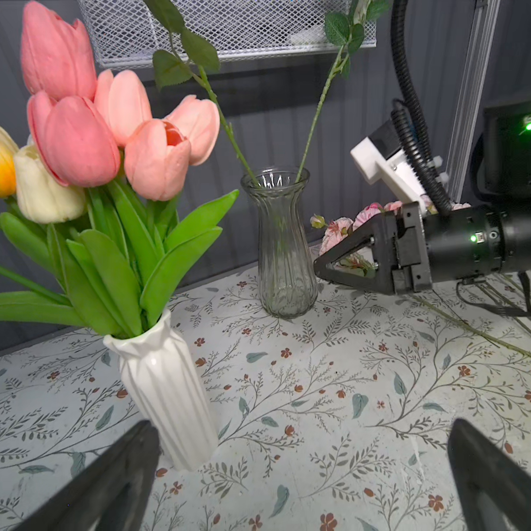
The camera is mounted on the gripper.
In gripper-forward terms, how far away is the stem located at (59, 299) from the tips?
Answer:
Roughly 11.1 cm
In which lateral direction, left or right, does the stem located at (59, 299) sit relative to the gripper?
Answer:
Left
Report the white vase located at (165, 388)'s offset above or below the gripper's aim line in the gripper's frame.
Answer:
11.4 cm down
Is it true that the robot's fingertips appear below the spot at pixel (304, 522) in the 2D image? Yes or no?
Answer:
No
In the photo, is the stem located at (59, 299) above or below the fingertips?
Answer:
Above
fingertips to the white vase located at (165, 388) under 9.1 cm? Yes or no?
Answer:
No
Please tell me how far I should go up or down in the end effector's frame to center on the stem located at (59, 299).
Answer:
2.5 cm down
